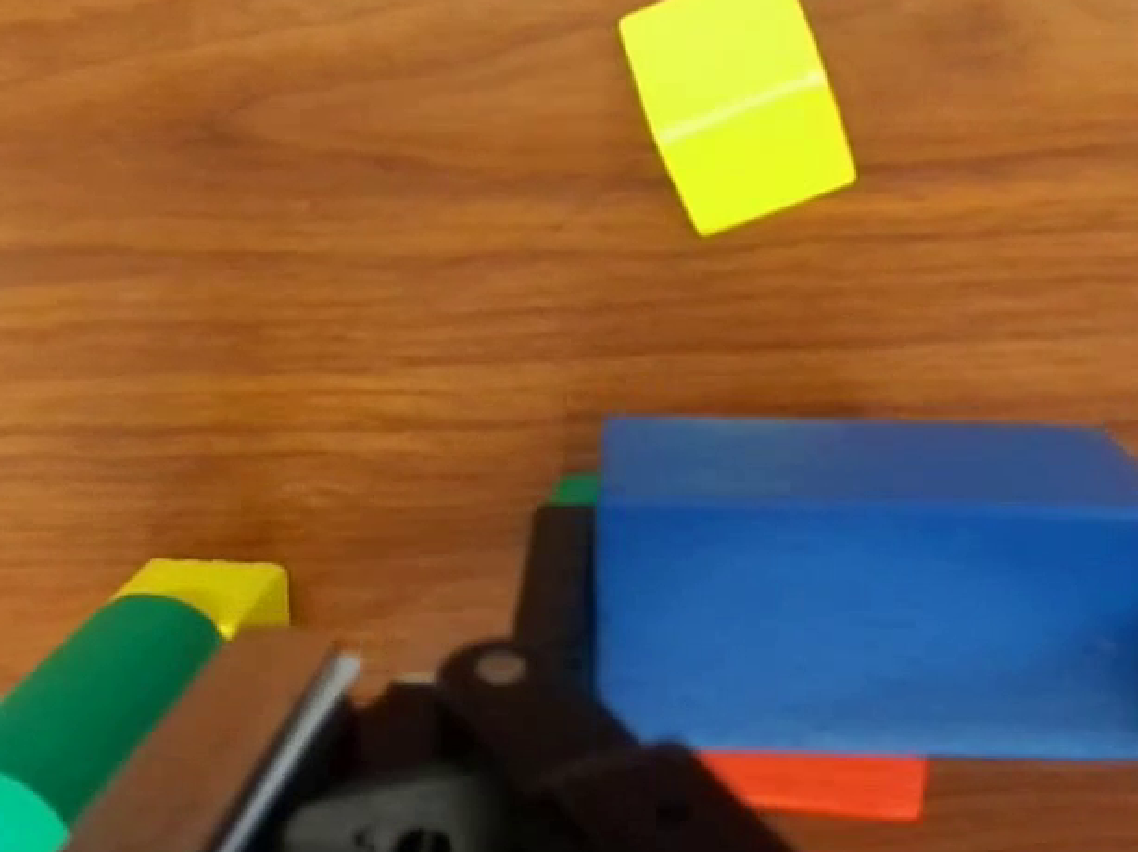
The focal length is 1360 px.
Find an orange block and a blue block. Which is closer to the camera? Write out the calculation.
Orange block: pixel (823, 786), depth ≈ 22.4 cm
Blue block: pixel (885, 623), depth ≈ 14.4 cm
Depths: 14.4 < 22.4
Answer: blue block
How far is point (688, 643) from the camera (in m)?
0.146
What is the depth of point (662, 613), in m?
0.145
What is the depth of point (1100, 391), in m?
0.249
